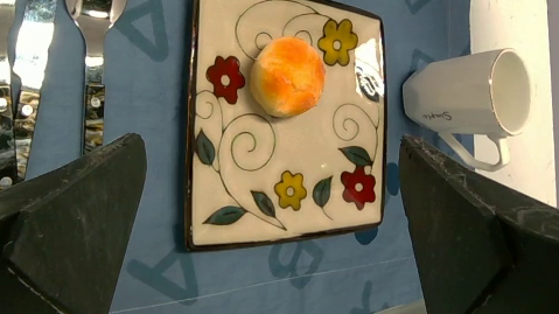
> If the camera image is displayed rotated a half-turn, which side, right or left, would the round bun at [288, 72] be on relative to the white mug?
right
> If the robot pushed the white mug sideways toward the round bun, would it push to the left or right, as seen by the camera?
left
